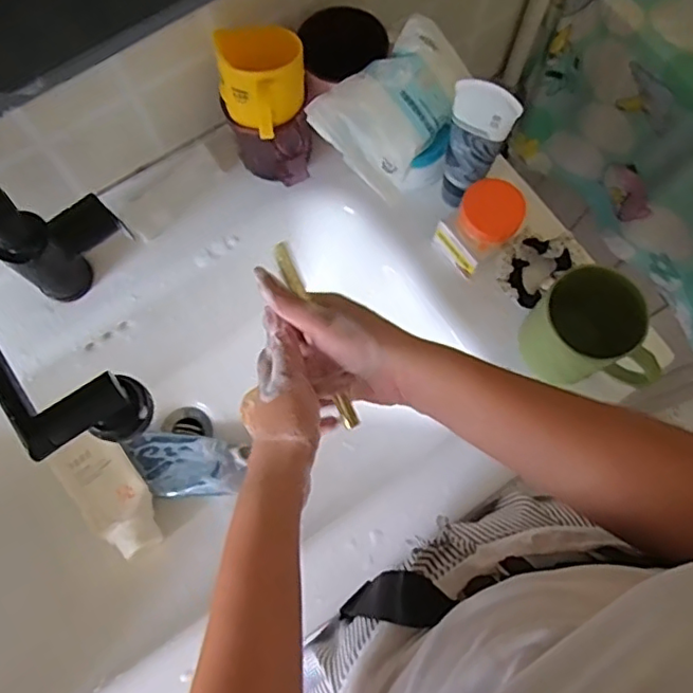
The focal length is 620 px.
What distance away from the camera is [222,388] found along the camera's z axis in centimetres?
71.9

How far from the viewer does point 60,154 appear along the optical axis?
56.5cm

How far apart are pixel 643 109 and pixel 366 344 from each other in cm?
61.0

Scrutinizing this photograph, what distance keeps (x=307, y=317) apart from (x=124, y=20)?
22.5 cm

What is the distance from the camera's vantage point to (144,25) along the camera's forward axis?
39.6cm

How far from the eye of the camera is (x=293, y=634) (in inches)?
14.40

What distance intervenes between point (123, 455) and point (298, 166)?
376 mm

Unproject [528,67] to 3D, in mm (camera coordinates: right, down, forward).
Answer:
(268, -412, 901)

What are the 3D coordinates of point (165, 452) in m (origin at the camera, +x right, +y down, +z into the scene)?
(-0.205, 0.119, 0.699)

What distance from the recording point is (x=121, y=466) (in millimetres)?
690

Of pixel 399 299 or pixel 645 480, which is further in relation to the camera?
pixel 399 299

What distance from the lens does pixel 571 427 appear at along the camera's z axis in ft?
1.25

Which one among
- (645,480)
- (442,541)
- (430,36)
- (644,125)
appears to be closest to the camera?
(645,480)

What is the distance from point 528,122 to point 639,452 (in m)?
0.74

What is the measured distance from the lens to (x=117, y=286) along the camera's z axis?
624 millimetres

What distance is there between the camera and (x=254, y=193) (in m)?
0.66

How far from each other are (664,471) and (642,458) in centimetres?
1.3

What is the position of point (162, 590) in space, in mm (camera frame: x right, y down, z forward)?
(-198, 262, 667)

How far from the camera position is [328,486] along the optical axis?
647mm

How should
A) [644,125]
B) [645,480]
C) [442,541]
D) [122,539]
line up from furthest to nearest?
[644,125] → [122,539] → [442,541] → [645,480]

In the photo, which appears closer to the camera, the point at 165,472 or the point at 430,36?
the point at 430,36

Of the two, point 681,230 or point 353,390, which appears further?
point 681,230

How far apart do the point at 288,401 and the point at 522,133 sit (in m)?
0.76
